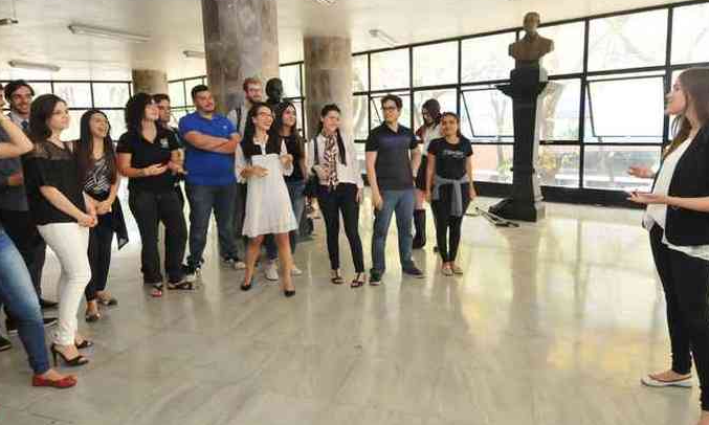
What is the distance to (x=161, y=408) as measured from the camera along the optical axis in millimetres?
2264

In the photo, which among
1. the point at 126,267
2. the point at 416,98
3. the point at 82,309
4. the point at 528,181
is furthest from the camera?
the point at 416,98

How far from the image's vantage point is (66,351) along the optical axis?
2.66m

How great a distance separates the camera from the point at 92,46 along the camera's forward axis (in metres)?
9.08

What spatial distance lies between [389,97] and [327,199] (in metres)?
0.93

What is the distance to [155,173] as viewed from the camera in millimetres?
3552

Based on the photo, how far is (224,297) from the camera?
3729 millimetres

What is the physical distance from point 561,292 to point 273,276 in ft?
7.57

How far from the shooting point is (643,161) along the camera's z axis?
748cm

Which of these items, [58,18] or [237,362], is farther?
[58,18]

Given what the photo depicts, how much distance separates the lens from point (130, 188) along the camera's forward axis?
3641mm

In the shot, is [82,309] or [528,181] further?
[528,181]

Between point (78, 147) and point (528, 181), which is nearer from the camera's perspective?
point (78, 147)

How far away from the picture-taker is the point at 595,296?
3609 mm

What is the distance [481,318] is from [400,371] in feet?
3.01

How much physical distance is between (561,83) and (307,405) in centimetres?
758

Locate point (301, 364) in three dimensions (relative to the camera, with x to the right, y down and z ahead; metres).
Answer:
(-0.29, 0.83, 2.65)

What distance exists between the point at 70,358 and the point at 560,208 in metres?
6.79

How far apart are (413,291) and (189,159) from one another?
214 centimetres

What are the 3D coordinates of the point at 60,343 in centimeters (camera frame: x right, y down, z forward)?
(-160, 71, 266)

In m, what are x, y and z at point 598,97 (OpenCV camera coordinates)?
(3.95, -1.86, 7.74)

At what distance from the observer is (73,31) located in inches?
292

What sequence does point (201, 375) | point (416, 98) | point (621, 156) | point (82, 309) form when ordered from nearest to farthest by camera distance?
point (201, 375) → point (82, 309) → point (621, 156) → point (416, 98)
